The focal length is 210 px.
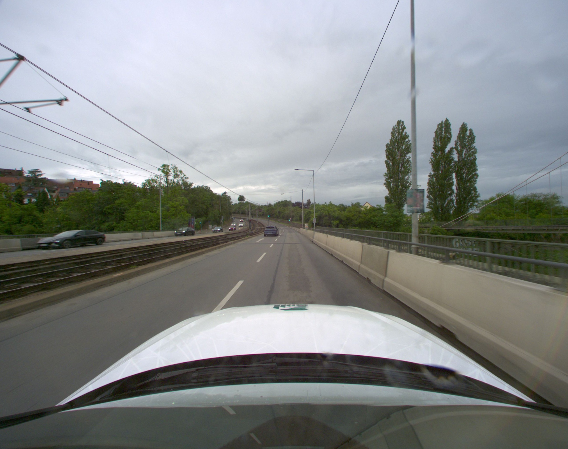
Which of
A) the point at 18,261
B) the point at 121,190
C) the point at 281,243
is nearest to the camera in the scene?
the point at 18,261

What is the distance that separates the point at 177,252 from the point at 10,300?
717cm

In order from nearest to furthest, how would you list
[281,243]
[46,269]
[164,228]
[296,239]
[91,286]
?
[91,286] < [46,269] < [281,243] < [296,239] < [164,228]

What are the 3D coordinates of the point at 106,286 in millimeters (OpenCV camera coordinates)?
(-4596, 1592, 5391)

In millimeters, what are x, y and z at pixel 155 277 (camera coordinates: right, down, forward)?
(-3998, 1593, 6396)

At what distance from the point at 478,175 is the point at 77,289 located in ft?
221

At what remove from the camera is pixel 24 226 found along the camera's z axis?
4430cm

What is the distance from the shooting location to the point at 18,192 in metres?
48.2

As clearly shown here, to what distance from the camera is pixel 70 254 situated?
40.0 ft

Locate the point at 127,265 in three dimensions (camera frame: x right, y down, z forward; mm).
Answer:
(-6250, 1635, 8293)

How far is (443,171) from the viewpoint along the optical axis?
51.6 meters

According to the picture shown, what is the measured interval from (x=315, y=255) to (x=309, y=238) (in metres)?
11.7

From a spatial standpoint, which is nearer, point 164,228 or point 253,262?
point 253,262

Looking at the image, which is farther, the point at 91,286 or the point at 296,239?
the point at 296,239

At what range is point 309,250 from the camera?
12.1 metres

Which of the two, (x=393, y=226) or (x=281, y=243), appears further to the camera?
(x=393, y=226)

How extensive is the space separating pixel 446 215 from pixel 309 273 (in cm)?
5861

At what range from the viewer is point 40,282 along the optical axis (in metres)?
6.27

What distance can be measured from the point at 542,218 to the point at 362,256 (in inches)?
2673

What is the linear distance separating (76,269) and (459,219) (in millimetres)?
65132

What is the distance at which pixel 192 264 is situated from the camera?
8.34m

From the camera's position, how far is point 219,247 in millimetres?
14323

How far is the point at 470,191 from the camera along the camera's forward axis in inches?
1950
